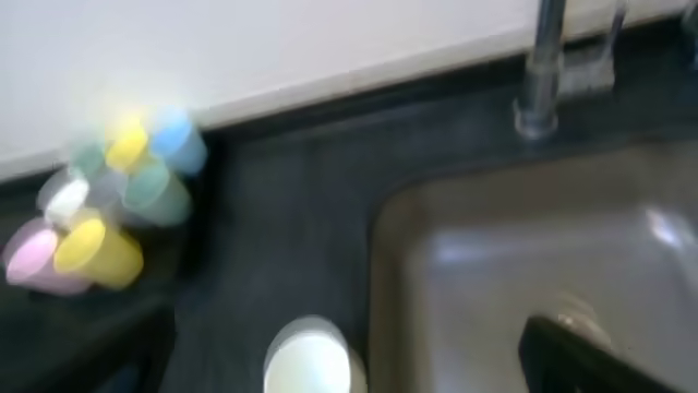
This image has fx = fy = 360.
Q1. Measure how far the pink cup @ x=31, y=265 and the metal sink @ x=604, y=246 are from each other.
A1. ~28.4 inches

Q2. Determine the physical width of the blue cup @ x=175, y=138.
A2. ~2.6 inches

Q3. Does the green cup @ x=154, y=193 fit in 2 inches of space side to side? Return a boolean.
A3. False

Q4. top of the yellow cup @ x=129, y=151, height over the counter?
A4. ~3.3 inches

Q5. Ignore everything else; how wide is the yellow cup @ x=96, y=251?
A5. ~2.8 inches

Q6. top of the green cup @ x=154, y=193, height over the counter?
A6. ~3.3 inches

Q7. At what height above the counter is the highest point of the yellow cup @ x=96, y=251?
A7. ~3.3 inches

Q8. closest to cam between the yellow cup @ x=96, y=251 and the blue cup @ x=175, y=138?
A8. The yellow cup

